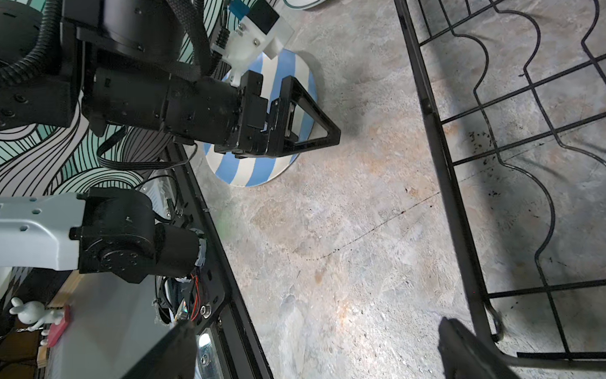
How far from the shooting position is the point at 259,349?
317 millimetres

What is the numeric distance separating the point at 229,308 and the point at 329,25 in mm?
389

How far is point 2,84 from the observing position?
0.588ft

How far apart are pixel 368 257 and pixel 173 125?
0.667 ft

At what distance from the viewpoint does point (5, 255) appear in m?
0.287

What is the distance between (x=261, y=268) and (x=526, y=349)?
10.02 inches

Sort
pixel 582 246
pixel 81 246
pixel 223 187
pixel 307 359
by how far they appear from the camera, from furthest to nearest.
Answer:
pixel 223 187, pixel 81 246, pixel 307 359, pixel 582 246

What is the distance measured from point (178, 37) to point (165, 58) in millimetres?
17

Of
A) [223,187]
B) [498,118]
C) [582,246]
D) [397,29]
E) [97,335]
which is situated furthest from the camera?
[97,335]

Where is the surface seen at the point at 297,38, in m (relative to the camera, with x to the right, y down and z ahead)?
(-0.008, -0.231, 0.453)

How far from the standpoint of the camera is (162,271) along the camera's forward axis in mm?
377

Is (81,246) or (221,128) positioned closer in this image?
(221,128)

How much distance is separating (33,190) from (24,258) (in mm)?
378

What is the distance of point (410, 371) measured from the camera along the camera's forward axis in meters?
0.220

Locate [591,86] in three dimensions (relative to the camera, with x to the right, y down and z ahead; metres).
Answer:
(0.205, -0.069, 0.190)

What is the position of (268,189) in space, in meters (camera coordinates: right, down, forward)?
(-0.045, -0.001, 0.385)

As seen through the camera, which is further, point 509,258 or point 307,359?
point 307,359

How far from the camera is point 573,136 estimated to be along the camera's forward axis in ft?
0.624

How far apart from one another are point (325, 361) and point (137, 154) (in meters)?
0.564

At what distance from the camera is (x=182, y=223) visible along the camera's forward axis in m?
0.459

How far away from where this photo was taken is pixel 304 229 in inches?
12.83

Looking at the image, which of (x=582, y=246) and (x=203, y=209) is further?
(x=203, y=209)

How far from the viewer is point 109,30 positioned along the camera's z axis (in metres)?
0.191
